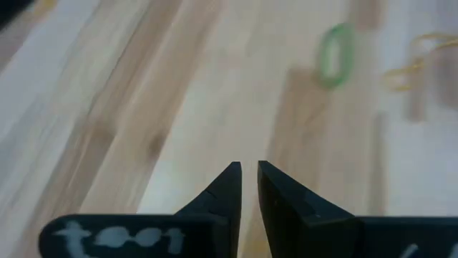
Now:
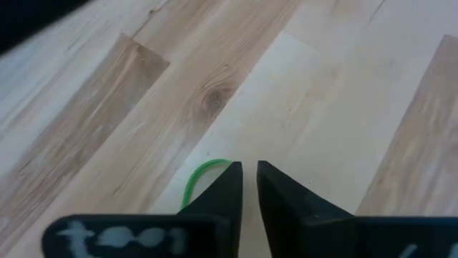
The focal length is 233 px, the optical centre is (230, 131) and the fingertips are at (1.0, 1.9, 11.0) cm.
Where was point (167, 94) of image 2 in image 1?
[122, 150]
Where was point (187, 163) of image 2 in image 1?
[147, 193]
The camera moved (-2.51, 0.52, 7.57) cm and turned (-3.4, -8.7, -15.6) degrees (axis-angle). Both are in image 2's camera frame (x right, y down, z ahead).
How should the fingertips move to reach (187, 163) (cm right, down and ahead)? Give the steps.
Match in image 1: (147, 193)
Lens distortion: small, but the shift is too small to rely on once the turn is undone
Depth by eye ~ 12.5 cm
Right of the camera = (x - centre x) * depth / focal length = (187 - 230) * 12.5 / 233 = -2.3 cm
Down from the camera = (y - centre y) * depth / focal length = (163 - 131) * 12.5 / 233 = 1.7 cm
From the fingertips = (right, down, depth) - fingertips = (-2.3, 1.7, 12.5) - (1.0, 1.9, 11.0) = (-3.3, -0.2, 1.5) cm
Would closing now pinch that exact spot? maybe
